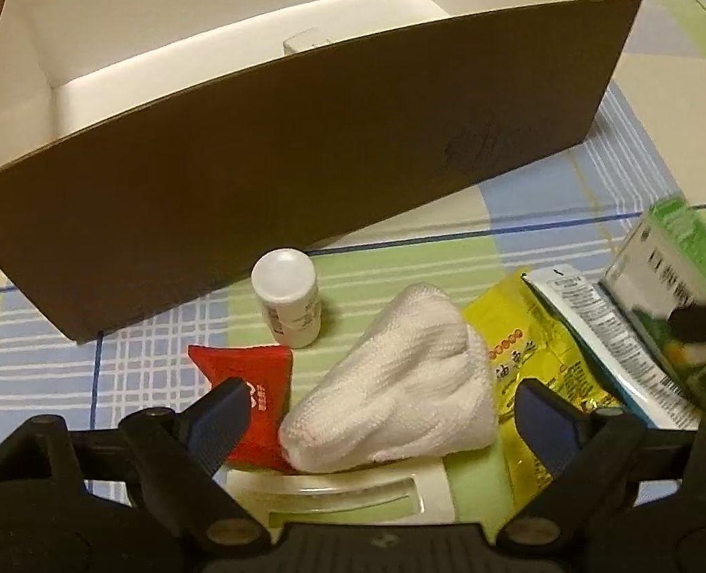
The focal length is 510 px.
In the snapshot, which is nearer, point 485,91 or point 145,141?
point 145,141

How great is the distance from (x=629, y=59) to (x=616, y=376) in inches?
12.54

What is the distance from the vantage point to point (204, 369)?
0.221 meters

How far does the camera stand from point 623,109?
0.336 metres

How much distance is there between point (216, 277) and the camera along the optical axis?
25.5 cm

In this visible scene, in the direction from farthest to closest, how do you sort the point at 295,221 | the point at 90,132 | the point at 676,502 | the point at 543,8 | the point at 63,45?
the point at 63,45 > the point at 295,221 > the point at 543,8 > the point at 90,132 > the point at 676,502

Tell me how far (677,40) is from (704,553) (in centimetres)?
53.1

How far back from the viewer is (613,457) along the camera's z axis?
0.255 feet

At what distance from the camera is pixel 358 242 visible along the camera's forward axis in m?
0.277

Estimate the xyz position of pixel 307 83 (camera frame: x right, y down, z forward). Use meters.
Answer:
(-0.018, -0.076, 0.181)

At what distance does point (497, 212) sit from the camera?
0.287 m

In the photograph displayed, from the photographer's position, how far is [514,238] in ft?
0.910

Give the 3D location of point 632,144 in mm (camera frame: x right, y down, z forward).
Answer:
(198, -101, 316)

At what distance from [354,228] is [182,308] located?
0.101 metres

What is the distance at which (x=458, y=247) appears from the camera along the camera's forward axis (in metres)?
0.274

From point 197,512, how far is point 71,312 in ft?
0.636

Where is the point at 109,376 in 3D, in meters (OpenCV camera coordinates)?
(-0.124, 0.046, 0.237)

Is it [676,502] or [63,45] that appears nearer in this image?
[676,502]

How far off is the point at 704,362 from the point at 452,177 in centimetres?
16.6

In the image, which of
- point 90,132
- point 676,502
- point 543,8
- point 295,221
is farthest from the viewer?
point 295,221

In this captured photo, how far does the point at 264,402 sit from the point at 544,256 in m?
0.169

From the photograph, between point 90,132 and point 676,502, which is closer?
point 676,502

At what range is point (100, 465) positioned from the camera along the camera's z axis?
0.089 m
